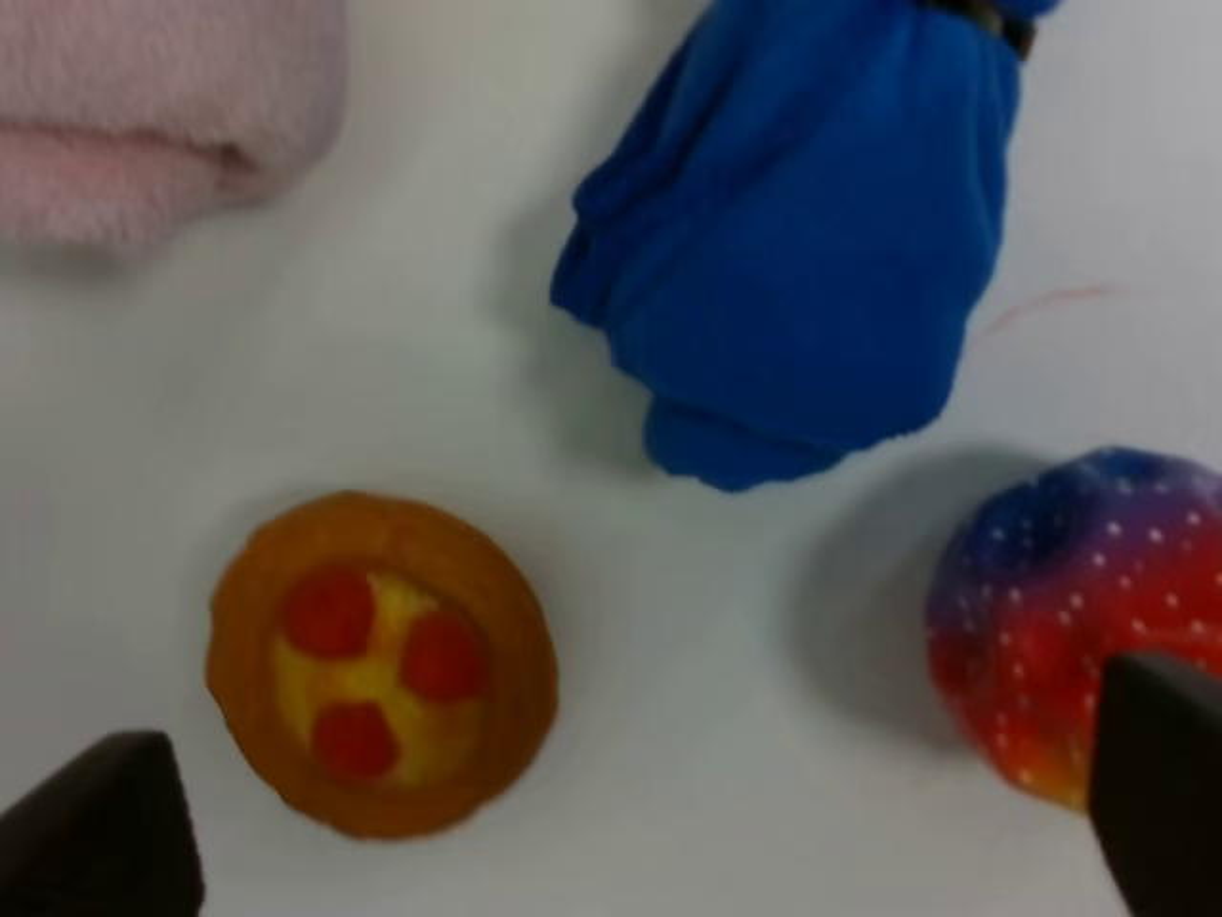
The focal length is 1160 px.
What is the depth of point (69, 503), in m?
0.274
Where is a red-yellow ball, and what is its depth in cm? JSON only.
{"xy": [1072, 621], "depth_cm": 19.0}
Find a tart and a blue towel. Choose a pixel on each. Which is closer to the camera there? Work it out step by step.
Tart: at (384, 661), depth ≈ 23.6 cm
Blue towel: at (814, 247), depth ≈ 18.4 cm
Depths: 18.4 < 23.6
Answer: blue towel
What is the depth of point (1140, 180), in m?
0.231
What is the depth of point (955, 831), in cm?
26.2
